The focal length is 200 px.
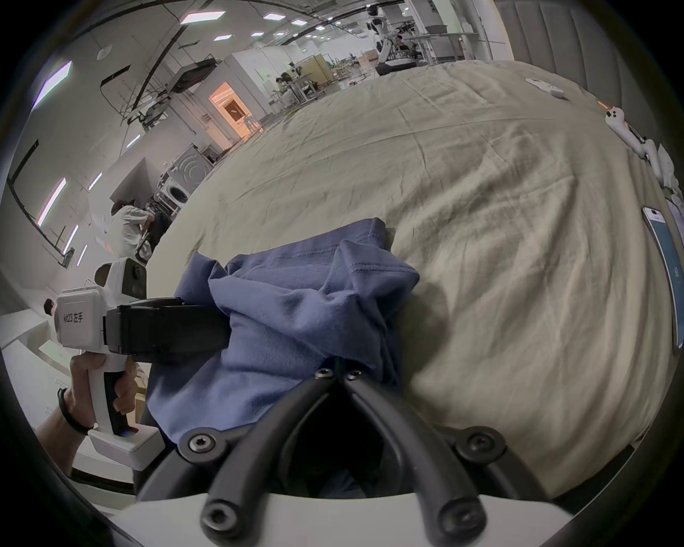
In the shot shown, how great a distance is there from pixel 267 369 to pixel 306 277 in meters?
0.065

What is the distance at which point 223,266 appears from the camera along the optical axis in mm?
237

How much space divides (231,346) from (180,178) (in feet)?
9.500

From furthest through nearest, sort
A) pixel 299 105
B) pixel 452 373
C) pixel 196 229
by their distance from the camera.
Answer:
1. pixel 299 105
2. pixel 196 229
3. pixel 452 373

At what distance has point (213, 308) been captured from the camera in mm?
134

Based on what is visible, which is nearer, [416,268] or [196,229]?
[416,268]

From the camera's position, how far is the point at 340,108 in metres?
0.420

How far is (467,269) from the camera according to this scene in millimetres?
108

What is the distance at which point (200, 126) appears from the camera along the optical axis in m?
4.778

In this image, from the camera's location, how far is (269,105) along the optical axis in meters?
4.669

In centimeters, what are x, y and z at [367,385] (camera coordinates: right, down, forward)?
(1.1, 4.7, 7.6)

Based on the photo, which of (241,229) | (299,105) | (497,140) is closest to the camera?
(497,140)

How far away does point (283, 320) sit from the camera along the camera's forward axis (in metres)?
0.101

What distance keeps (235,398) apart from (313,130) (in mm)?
497

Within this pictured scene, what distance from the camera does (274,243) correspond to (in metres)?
0.206

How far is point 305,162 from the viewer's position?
0.940 feet

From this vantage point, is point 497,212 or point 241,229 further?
point 241,229

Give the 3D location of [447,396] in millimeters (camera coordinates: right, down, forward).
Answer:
(54, 63, 81)

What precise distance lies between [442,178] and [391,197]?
0.168 ft

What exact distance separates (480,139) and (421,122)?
0.096 metres

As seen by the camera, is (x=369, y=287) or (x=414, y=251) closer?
(x=369, y=287)

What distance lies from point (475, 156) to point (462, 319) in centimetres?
16.2

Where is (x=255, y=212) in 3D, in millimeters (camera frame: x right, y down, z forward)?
(-127, -90, 271)
